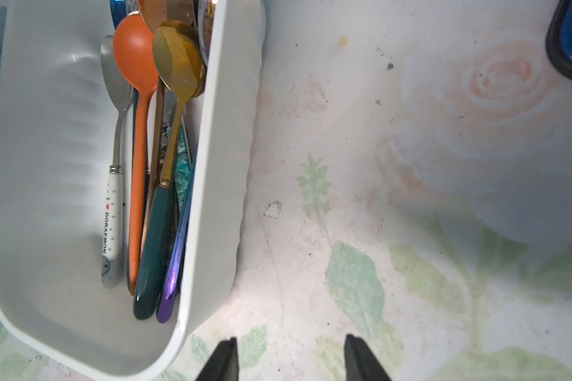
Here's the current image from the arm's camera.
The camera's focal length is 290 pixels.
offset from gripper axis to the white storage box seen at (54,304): left by 15 centimeters, then down by 6 centimeters
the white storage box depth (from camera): 19 centimeters
